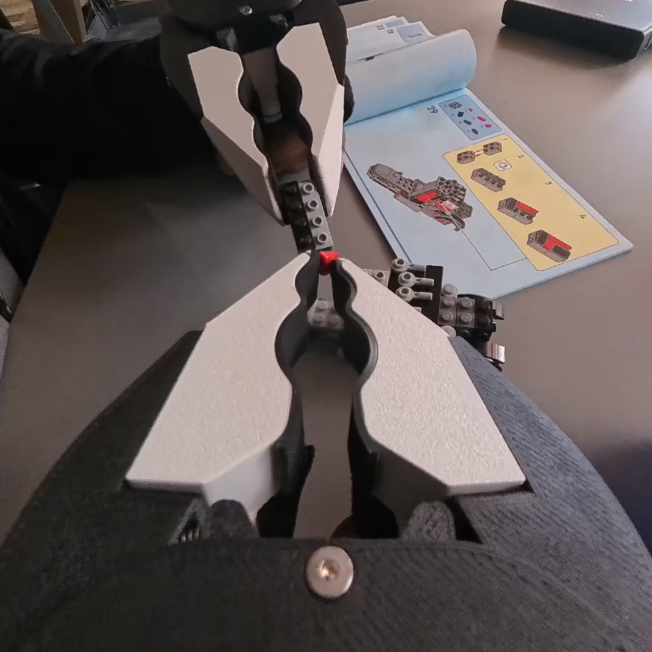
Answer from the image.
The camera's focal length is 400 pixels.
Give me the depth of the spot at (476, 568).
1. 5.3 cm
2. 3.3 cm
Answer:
1.
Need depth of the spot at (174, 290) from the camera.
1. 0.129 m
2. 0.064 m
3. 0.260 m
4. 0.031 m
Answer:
3.
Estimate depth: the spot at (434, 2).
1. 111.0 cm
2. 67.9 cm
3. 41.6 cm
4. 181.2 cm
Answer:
3.
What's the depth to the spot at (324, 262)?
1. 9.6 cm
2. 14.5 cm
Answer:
2.
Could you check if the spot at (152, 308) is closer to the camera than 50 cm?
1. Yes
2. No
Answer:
1.
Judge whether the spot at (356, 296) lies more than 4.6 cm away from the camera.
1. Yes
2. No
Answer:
1.
